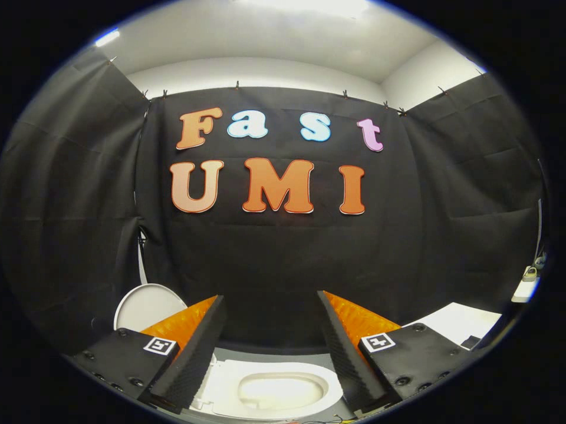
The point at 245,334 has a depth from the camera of 1051 mm.
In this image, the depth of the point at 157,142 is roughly 1007 mm.
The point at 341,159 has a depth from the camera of 1118 mm.
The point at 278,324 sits 1047 mm from the camera.
